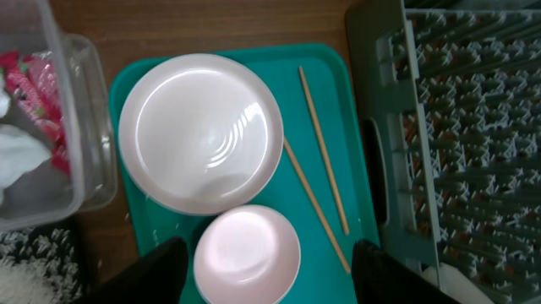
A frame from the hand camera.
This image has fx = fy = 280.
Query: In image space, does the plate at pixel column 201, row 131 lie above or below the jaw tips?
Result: above
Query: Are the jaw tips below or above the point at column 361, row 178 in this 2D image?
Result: below
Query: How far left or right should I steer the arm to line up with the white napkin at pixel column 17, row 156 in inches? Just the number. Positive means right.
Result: -9.8
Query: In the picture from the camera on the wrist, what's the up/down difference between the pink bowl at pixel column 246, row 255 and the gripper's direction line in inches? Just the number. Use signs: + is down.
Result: 7.7
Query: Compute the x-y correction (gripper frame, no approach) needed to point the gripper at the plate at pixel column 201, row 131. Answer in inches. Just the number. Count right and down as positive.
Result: (-3.3, 2.0)
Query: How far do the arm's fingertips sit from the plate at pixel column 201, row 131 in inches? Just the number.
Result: 10.2
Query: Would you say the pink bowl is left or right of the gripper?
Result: left
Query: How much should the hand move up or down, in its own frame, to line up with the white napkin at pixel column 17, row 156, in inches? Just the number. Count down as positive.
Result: 1.9
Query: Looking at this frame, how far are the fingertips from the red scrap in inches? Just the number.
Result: 12.1
